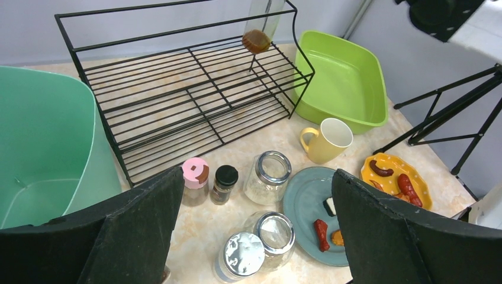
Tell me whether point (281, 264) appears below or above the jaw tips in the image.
below
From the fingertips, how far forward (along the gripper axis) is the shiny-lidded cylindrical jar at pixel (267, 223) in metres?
0.089 m
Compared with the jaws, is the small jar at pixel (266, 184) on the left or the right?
right
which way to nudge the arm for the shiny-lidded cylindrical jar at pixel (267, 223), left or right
right
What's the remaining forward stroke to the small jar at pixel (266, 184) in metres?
0.166 m
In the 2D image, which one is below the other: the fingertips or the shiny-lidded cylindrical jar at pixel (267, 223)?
the shiny-lidded cylindrical jar at pixel (267, 223)
